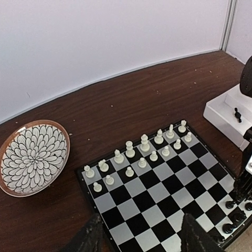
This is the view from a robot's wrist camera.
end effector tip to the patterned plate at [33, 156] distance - 0.379 meters
